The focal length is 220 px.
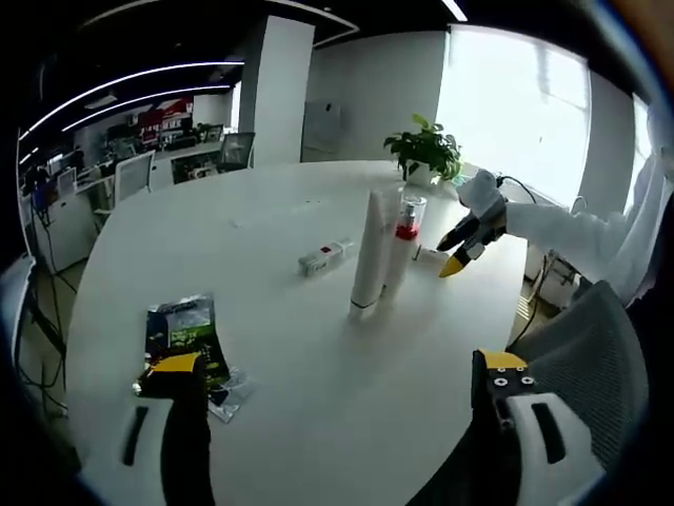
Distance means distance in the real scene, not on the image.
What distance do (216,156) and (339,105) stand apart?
2134mm

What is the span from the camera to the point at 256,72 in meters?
2.000

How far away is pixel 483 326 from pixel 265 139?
10.078 feet

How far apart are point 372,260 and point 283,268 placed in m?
0.193

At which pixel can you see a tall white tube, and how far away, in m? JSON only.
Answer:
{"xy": [369, 253], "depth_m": 0.234}

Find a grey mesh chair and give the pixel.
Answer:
[590,348]

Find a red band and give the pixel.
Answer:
[407, 231]

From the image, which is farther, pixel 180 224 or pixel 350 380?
pixel 180 224

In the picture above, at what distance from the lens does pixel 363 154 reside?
9.941 ft

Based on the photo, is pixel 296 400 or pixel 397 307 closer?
pixel 296 400

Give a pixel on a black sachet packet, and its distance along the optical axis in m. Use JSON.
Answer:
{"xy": [187, 335], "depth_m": 0.225}

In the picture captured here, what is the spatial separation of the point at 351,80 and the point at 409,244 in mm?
3597

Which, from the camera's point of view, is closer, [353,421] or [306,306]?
[353,421]

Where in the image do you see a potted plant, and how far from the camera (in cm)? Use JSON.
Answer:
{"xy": [427, 150], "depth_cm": 89.3}

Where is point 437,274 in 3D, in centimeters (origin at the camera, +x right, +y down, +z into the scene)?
(19.0, 4.2, 40.8)

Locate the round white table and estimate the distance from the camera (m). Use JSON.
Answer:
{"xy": [263, 211], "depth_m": 0.567}

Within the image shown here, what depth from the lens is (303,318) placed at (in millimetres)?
289

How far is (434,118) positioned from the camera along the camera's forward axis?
2.120m

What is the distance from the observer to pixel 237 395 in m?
0.181

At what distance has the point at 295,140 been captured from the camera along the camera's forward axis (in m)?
2.889

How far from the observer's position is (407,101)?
2.263m

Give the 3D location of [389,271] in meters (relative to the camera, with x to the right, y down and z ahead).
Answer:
(0.064, 0.024, 0.291)

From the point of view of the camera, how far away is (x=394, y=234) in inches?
9.70
